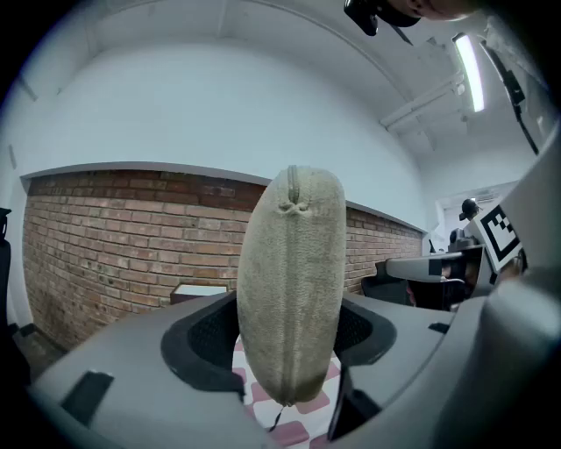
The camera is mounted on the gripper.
* **foreground pick, the surface at (x=262, y=244) vs the surface at (x=172, y=224):** the surface at (x=262, y=244)
* **the surface at (x=250, y=186) depth from viewpoint:** 70.2 cm
* **the surface at (x=303, y=175) distance from viewpoint:** 7.4 cm
